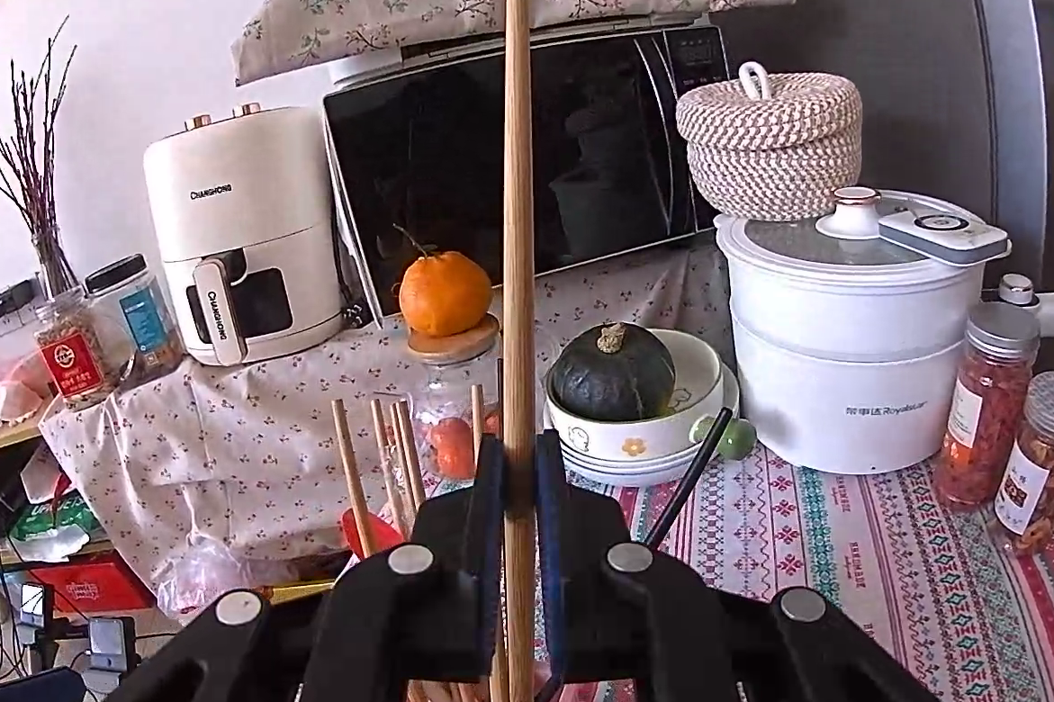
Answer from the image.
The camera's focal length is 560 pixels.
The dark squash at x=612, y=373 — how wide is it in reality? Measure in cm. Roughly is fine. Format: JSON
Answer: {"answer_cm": 10}
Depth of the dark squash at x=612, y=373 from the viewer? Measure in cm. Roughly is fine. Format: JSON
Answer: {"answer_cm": 42}
